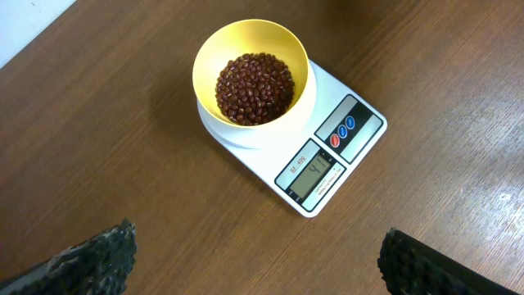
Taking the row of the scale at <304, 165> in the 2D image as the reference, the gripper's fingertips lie below it.
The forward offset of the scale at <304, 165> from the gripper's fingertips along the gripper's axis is 8 in.
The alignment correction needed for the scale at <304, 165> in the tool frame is 2 in to the right and 3 in down.
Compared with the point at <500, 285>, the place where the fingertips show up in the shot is higher.
